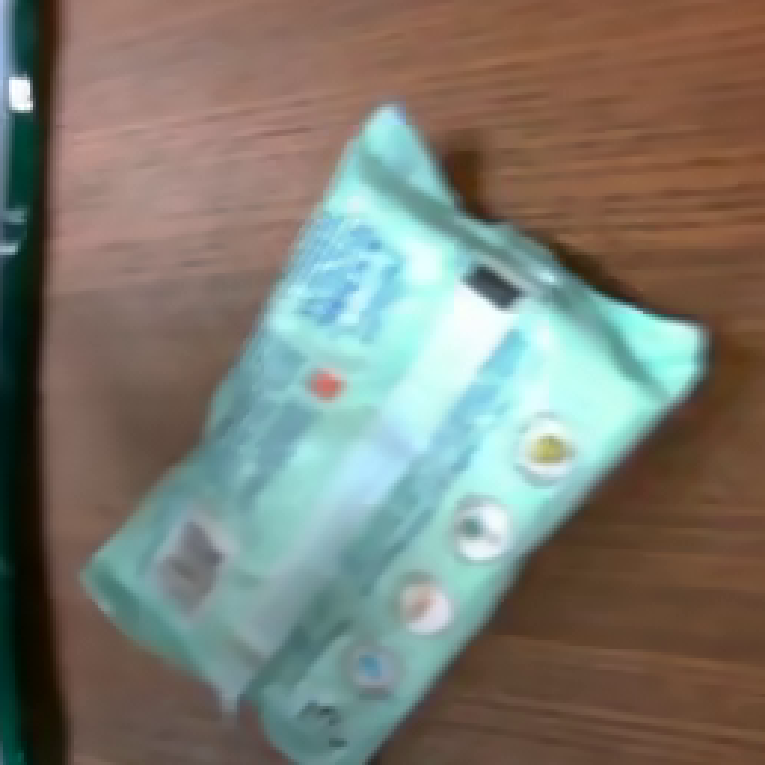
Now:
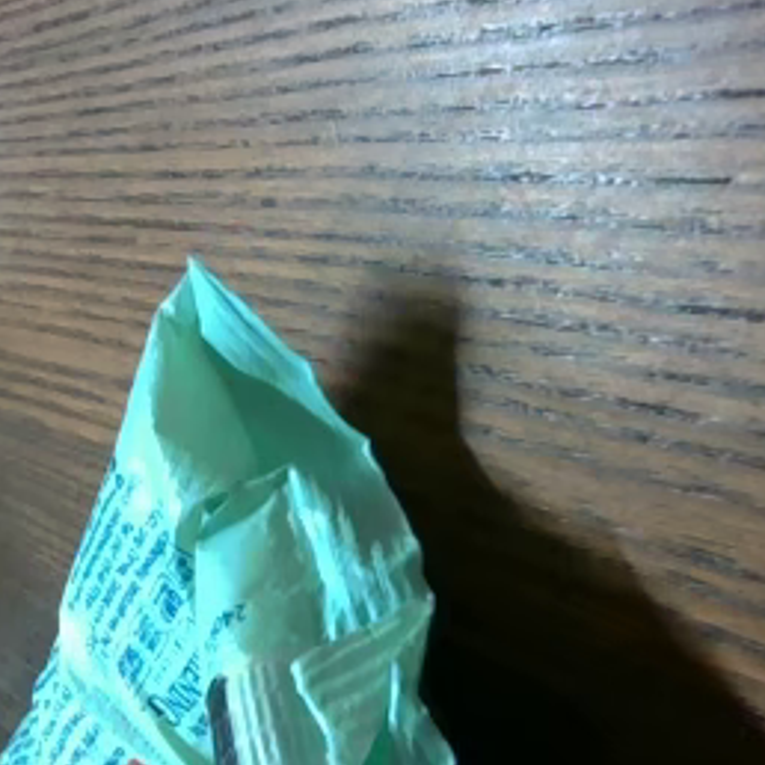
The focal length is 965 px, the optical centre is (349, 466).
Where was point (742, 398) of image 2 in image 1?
[626, 130]
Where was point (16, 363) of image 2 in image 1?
[150, 246]
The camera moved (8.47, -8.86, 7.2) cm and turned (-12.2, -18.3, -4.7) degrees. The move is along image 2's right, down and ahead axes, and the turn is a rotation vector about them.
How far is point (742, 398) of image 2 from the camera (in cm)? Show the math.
In image 1: (626, 130)
Lens distortion: small
Corrected for the turn = (626, 130) rotated by (12.2, 18.3, 4.7) degrees = (1117, -167)
Parallax in y = -167 - 398 = -565 px
Pixels from centre = -167 - 466 = -633 px
Depth = (focal length * move down - pixels from centre * move ahead) / parallax = (965 * (-8.86) - (-633) * 7.2) / (-565) = (-8549.9 - (-4557.6)) / (-565) = -3992.3 / (-565) = 7.1 cm
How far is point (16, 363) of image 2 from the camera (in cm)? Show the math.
In image 1: (150, 246)
Lens distortion: small
Corrected for the turn = (150, 246) rotated by (12.2, 18.3, 4.7) degrees = (488, 14)
Parallax in x = 488 - 16 = 472 px
Pixels from centre = 488 - 349 = 139 px
Depth = (focal length * move right - pixels from centre * move ahead) / parallax = (965 * 8.47 - 139 * 7.2) / 472 = (8173.55 - 1000.8) / 472 = 7172.75 / 472 = 15.2 cm
